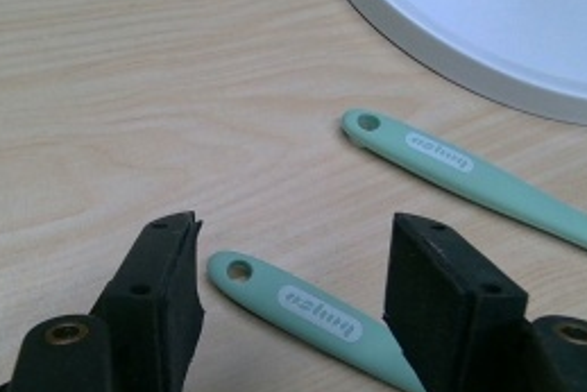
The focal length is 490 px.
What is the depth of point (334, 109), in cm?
18.0
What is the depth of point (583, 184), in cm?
18.2
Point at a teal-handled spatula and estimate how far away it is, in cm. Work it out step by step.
Pixel: (490, 186)
Opposite edges: (539, 230), (555, 197)
Size in pixels = sqrt((555 - 539)**2 + (230 - 197)**2) = 37 px
True size ~ 1.3 cm
Depth = focal length * true size / size in pixels = 490 * 1.3 / 37 = 17.2 cm
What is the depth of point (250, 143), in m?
0.166
